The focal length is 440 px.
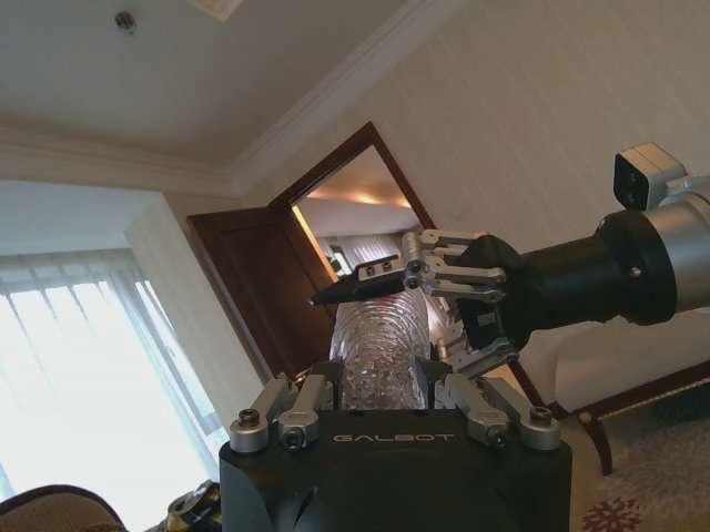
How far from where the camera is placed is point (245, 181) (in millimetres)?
2970

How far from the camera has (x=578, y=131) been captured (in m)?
2.066

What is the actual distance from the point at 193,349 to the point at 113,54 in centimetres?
151.0

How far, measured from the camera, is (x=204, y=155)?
276.6cm

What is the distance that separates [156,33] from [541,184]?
1.845 meters

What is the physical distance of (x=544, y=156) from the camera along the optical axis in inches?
84.47

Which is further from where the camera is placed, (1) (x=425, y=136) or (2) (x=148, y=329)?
(2) (x=148, y=329)

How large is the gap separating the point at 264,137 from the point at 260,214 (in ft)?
1.669

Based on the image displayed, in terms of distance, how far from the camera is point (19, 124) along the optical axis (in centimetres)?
185.6

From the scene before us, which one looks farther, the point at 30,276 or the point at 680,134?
the point at 30,276

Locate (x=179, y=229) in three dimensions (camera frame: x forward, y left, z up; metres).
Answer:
(2.420, 0.984, 0.225)

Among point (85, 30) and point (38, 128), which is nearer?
point (85, 30)

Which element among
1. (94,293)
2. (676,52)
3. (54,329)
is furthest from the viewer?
(94,293)

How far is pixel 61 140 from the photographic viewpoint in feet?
6.650

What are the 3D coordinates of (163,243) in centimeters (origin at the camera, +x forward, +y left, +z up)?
(248.0, 109.7, 15.5)

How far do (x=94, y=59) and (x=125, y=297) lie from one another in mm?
1632

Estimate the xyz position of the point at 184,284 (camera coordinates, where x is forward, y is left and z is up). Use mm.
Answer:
(2440, 961, -77)

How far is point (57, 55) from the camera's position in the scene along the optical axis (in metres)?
1.623

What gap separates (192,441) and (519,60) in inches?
111.81

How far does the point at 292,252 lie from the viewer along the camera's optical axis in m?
2.838

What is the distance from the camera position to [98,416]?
2377 mm

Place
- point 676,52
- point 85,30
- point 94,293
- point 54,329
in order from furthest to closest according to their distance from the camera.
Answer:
point 94,293
point 54,329
point 676,52
point 85,30

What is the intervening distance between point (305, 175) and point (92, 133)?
1151 mm
